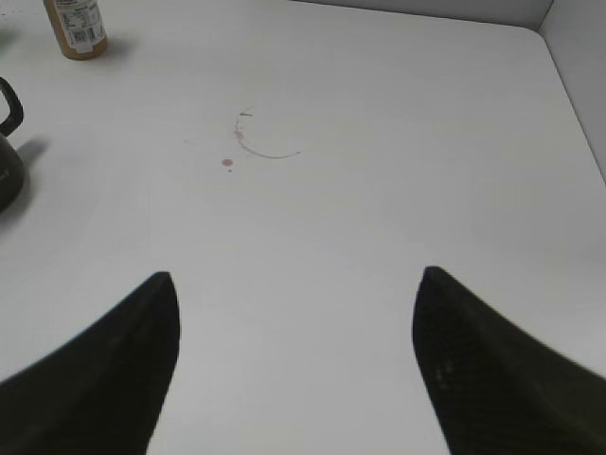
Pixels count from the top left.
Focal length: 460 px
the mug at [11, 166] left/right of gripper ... Left
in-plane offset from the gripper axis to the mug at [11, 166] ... Left by 23 cm and down by 5 cm
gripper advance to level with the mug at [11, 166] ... 27 cm
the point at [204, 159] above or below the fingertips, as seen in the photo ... Above
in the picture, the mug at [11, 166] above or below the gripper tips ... Above
